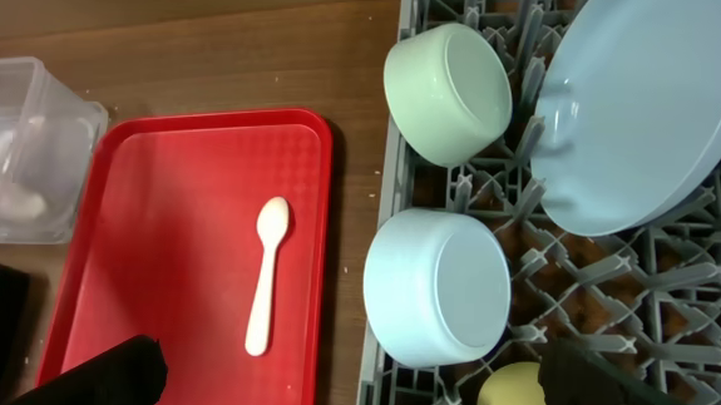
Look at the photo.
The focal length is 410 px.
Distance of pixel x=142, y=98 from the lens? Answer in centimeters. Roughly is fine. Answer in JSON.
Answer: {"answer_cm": 52}
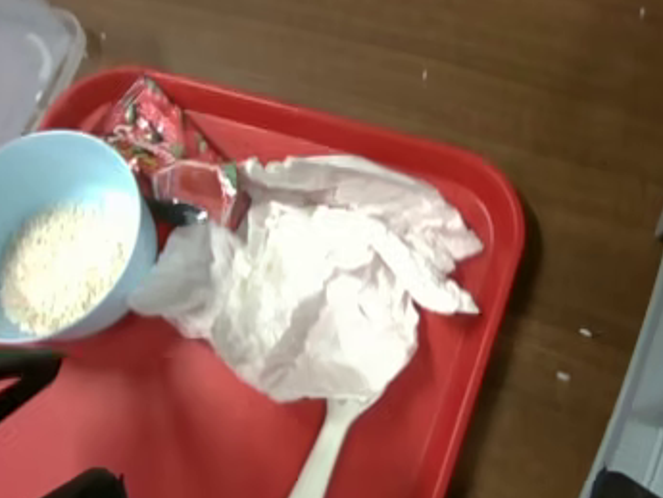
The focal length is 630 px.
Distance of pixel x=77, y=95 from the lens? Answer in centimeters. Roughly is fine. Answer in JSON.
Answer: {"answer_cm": 40}
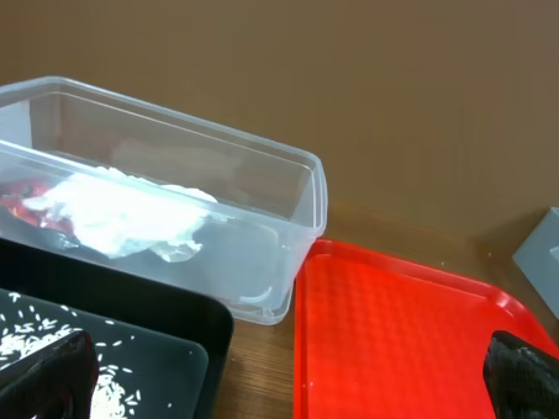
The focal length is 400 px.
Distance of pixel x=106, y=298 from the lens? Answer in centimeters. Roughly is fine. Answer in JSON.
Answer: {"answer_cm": 31}
